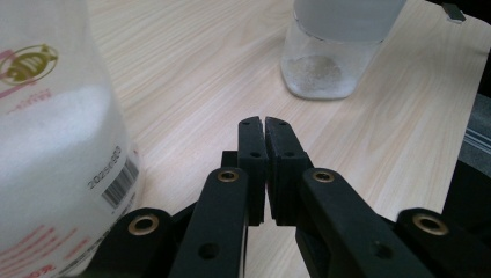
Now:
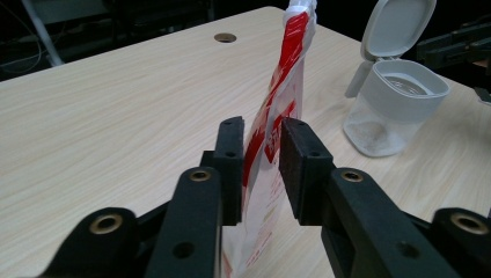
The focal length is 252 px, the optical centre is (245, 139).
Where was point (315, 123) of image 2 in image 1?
[238, 63]
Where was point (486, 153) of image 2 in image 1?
[455, 82]
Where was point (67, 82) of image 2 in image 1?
out of view
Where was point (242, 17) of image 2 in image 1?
out of view
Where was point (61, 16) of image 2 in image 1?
out of view
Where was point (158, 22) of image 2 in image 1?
out of view
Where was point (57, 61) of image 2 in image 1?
out of view
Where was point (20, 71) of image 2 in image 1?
out of view
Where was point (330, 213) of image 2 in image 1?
on the gripper
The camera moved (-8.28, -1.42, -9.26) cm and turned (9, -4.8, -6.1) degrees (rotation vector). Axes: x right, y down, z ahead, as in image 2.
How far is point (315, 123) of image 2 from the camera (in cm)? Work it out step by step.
In image 1: (238, 63)
Lens distortion: small
Without the rotation = (238, 63) rotated by (-9, 4.8, 6.1) degrees = (265, 105)
Parallax in x = 265 - 315 = -50 px
Pixels from centre = 265 - 245 = 20 px
Depth = (focal length · move right - pixels from centre · move ahead) / parallax = (252 · (-8.28) - 20 · (-9.26)) / (-50) = (-2086.56 - (-185.2)) / (-50) = -1901.36 / (-50) = 38.0 cm
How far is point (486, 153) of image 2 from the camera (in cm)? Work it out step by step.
In image 1: (455, 82)
Lens distortion: small
Without the rotation = (455, 82) rotated by (-9, 4.8, 6.1) degrees = (493, 145)
Parallax in y = 145 - 153 = -8 px, too small to triangulate
Depth ≈ 36.0 cm
